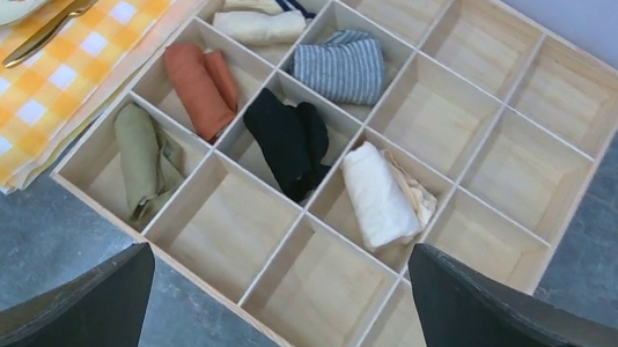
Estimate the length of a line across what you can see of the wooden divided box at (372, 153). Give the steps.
Real size ≈ 44.2 cm
Endpoints: (187, 21), (541, 274)
Size in the image = √((541 − 187)² + (274 − 21)²) = 435 px
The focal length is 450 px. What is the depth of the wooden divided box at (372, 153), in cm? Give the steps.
Depth = focal length × real size / size in the image = 450 × 44.2 / 435 = 45.7 cm
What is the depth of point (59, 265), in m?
0.459
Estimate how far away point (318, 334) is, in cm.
44.9
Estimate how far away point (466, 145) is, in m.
0.511
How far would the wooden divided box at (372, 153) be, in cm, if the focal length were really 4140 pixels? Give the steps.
Depth = focal length × real size / size in the image = 4140 × 44.2 / 435 = 420.7 cm
